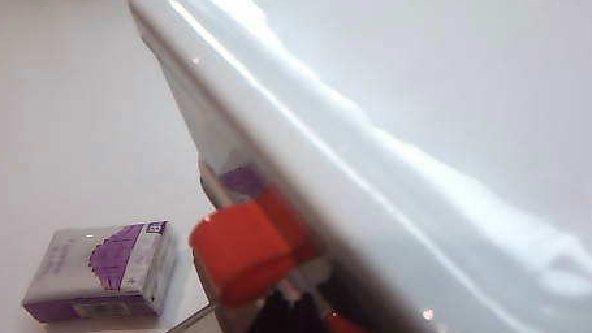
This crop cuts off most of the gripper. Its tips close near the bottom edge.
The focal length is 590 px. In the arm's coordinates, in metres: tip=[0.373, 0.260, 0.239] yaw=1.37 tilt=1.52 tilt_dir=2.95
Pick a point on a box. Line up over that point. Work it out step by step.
Box: at (111, 271)
Going straight down, the gripper lands at: (293, 318)
Gap right in the picture ≈ -0.150 m
Gap up in the picture ≈ 0.162 m
Picture right, in the arm's axes = (cos(yaw), sin(yaw)) = (cos(1.37), sin(1.37)) = (0.199, 0.980)
Picture up, in the arm's axes = (-sin(yaw), cos(yaw)) = (-0.980, 0.199)
Move = gap right × picture right + gap up × picture up = -0.150 × (0.199, 0.980) + 0.162 × (-0.980, 0.199) = (-0.189, -0.115) m
Target = tip + move = (0.373, 0.260) + (-0.189, -0.115) = (0.184, 0.145) m
Length of the move = √((-0.189)² + (-0.115)²) = 0.221 m
Lined up before moving (within 0.02 m)? 0.221 ≥ 0.02, so no
